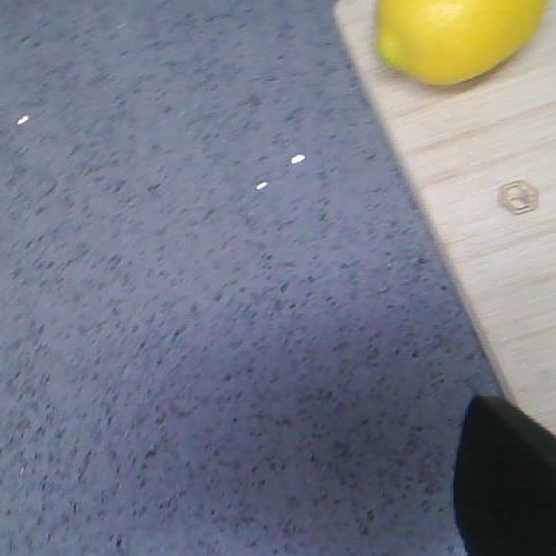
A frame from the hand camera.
fingertip-to-lemon displacement = 10.4 centimeters right, 6.0 centimeters up and 22.3 centimeters forward
